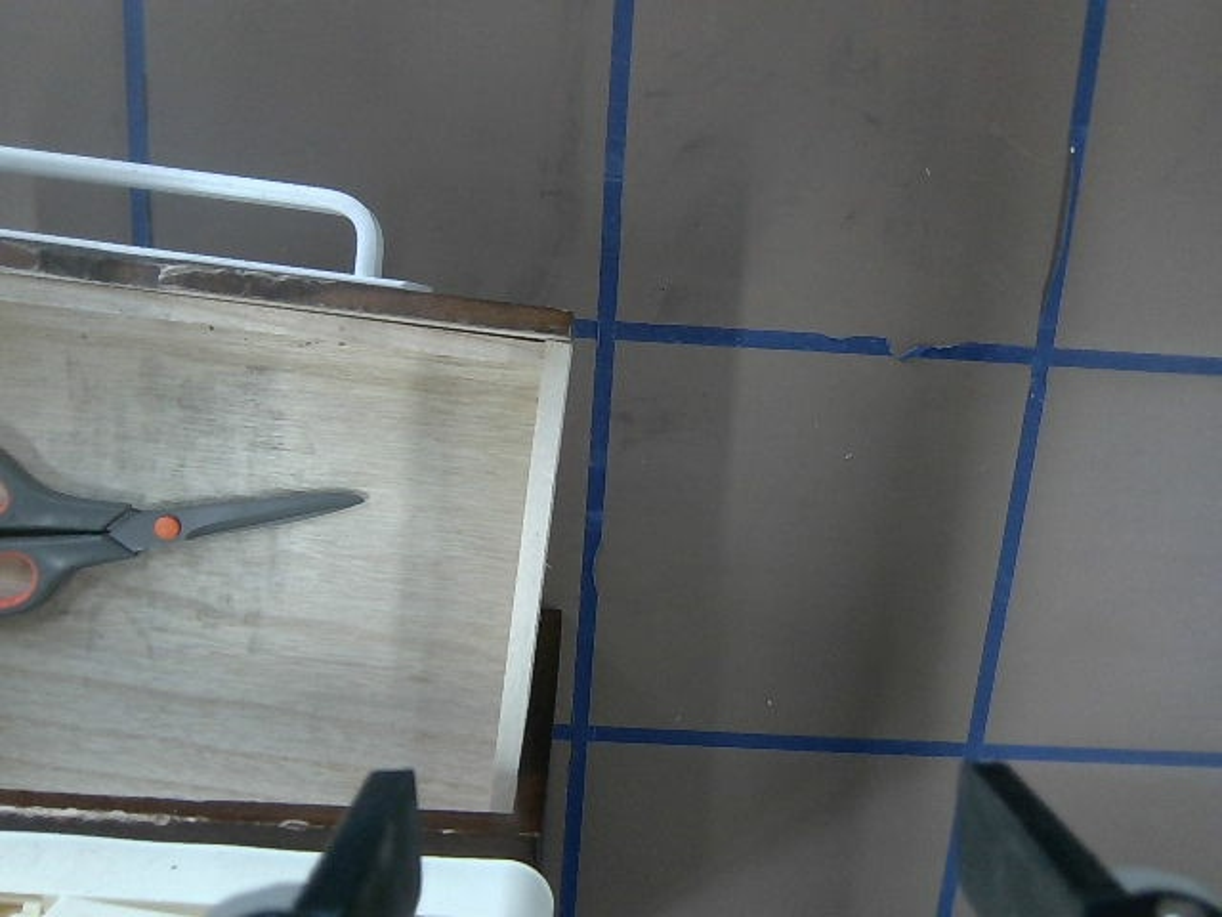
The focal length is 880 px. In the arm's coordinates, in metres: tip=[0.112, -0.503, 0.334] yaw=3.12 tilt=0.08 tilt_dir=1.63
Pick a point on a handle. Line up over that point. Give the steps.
Handle: pixel (20, 161)
Where the gripper would land: (634, 462)
Error right in the image ≈ -0.224 m
Error up in the image ≈ 0.140 m
Image right, in the arm's axes = (cos(yaw), sin(yaw)) = (cos(3.12), sin(3.12)) = (-1.000, 0.022)
Image up, in the arm's axes = (-sin(yaw), cos(yaw)) = (-0.022, -1.000)
Move = error right × image right + error up × image up = -0.224 × (-1.000, 0.022) + 0.140 × (-0.022, -1.000) = (0.221, -0.145) m
Target = tip + move = (0.112, -0.503) + (0.221, -0.145) = (0.333, -0.648) m
Length of the move = √(0.221² + (-0.145)²) = 0.264 m
Lined up to begin with (within 0.02 m)? 0.264 ≥ 0.02, so no
